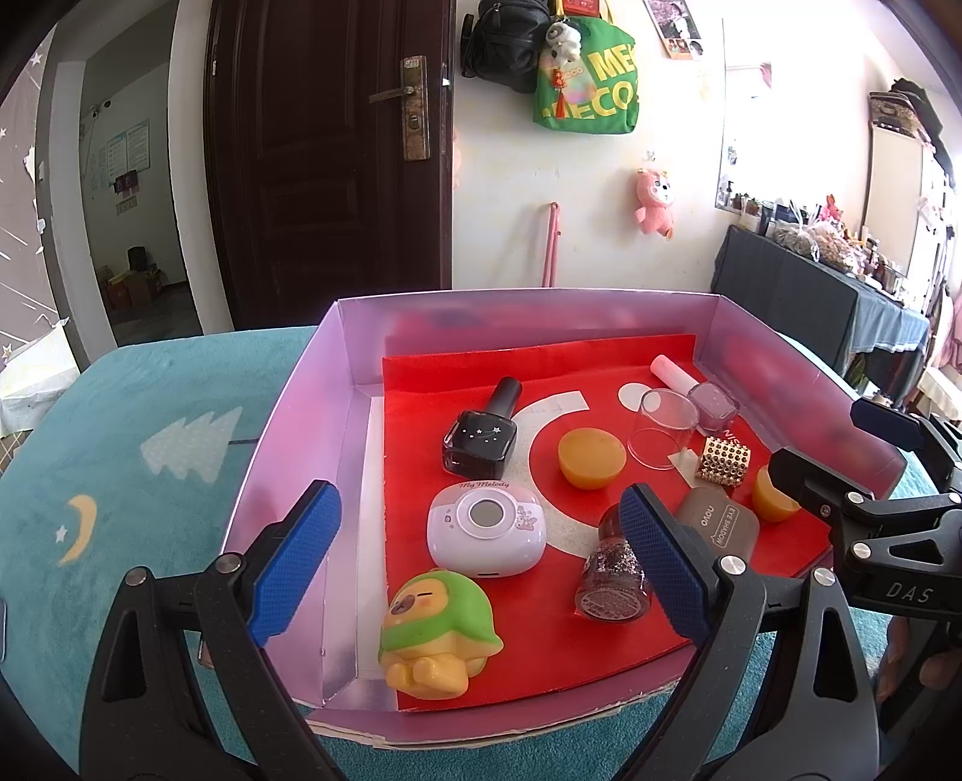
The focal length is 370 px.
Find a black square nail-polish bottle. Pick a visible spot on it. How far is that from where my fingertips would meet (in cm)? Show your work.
Where the fingertips would meet: at (476, 479), depth ≈ 13.1 cm
Black square nail-polish bottle: at (479, 443), depth ≈ 18.8 cm
Ahead = object depth - fingertip depth = 18.8 - 13.1 = 5.7 cm
Right of the fingertips ≈ 0.1 cm
Down from the fingertips ≈ -0.4 cm
Straight-line distance = √(ahead² + right² + down²) = √(5.7² + 0.1² + (-0.4)²) = 5.7 cm
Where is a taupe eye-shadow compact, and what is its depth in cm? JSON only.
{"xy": [726, 524], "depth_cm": 13.8}
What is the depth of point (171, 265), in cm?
261.0
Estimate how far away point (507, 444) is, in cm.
18.9
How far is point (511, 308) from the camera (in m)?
0.24
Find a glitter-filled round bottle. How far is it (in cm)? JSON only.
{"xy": [612, 592], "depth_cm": 11.3}
